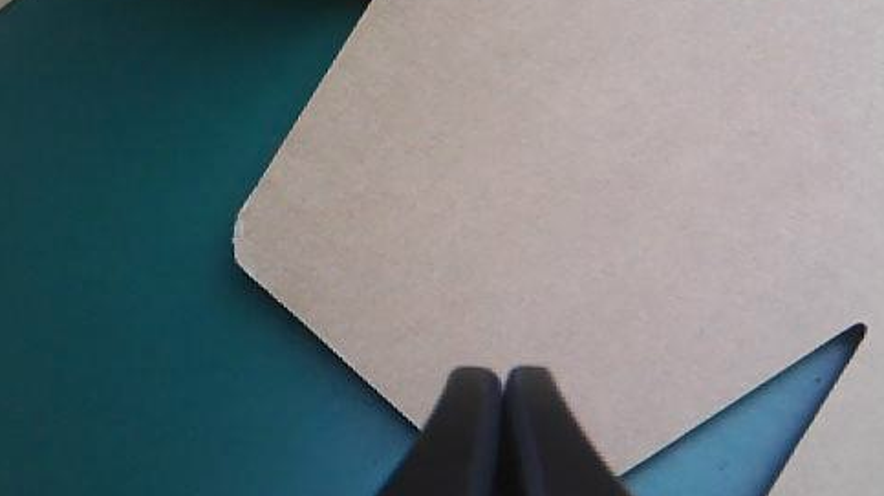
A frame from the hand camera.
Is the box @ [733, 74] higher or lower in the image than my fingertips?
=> higher
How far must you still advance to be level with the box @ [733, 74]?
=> 17.6cm
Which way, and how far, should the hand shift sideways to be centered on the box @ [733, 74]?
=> right by 7.4cm
